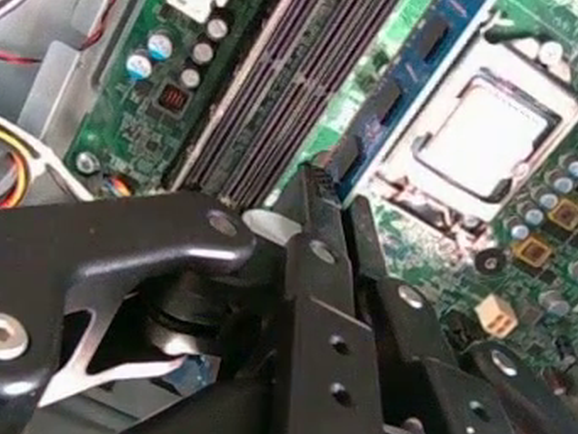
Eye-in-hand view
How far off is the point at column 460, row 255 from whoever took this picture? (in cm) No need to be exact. About 25 centimetres.
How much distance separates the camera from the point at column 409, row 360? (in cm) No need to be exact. About 11 centimetres.
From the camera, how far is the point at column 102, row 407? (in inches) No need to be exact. About 12 inches.
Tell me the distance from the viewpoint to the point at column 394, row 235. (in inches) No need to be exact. About 10 inches.
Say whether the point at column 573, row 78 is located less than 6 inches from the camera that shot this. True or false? False.
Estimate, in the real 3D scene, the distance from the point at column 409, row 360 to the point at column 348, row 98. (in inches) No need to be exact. About 5 inches.
